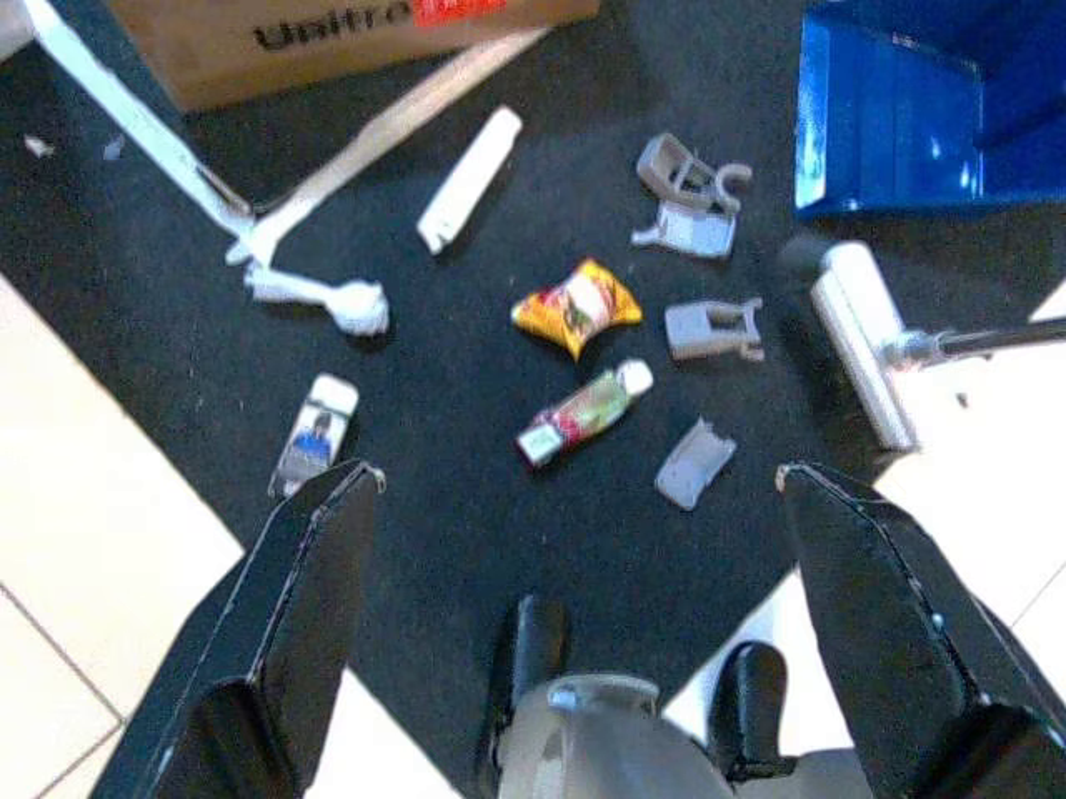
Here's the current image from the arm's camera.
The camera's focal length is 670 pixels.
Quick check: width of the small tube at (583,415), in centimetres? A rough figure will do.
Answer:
about 5 centimetres
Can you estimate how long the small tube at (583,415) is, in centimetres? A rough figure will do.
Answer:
about 16 centimetres
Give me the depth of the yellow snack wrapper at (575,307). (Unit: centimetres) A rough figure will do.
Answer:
about 67 centimetres
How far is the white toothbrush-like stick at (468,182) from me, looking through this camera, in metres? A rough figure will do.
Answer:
about 0.69 metres
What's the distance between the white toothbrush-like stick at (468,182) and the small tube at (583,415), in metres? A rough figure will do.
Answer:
about 0.27 metres
